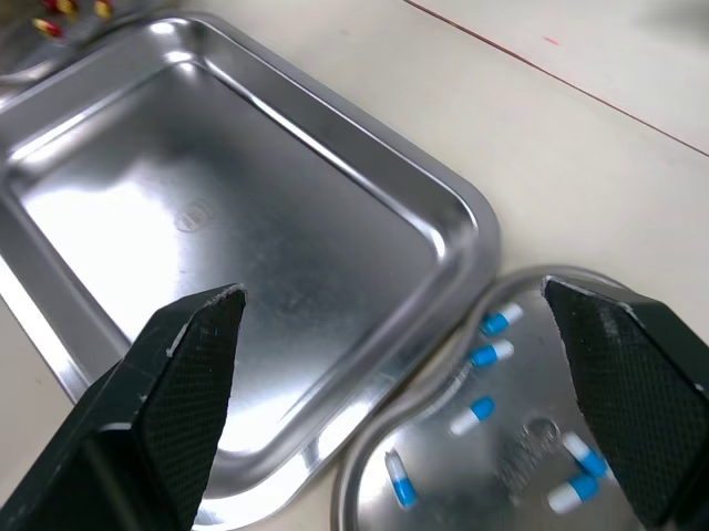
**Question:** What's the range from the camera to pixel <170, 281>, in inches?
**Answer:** Depth: 9.2 inches.

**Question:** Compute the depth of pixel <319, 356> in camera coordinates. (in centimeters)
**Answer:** Looks like 21.3 centimeters.

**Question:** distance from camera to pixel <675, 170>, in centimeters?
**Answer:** Close to 24.9 centimeters.

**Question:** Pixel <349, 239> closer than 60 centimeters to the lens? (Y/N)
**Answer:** Y

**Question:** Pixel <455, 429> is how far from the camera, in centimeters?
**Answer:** Pixel <455, 429> sits about 19.0 centimeters away.

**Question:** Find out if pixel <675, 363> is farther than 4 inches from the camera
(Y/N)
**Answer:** N

